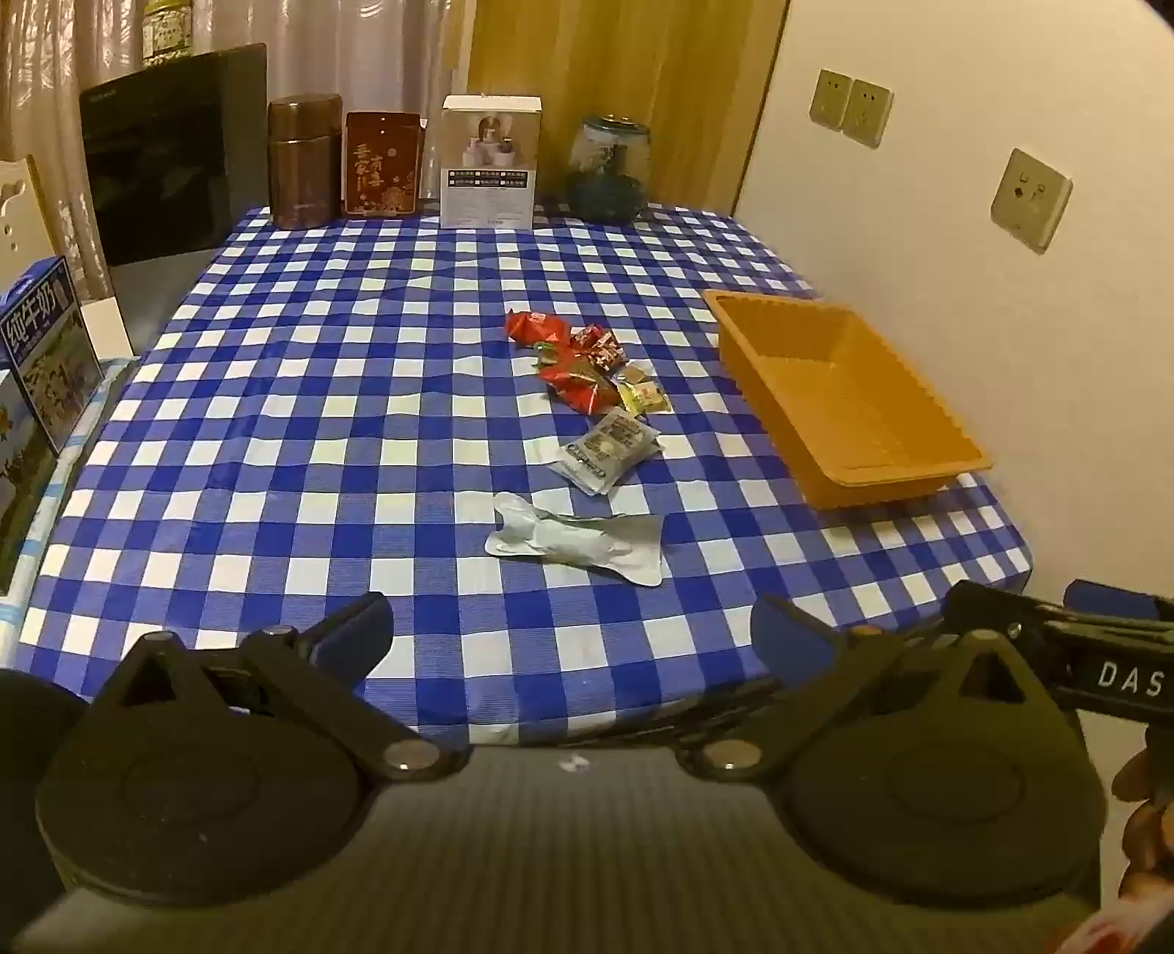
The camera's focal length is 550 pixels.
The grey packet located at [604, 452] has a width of 44 millimetres.
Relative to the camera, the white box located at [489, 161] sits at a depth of 669 millimetres.
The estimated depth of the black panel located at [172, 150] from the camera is 663 millimetres.
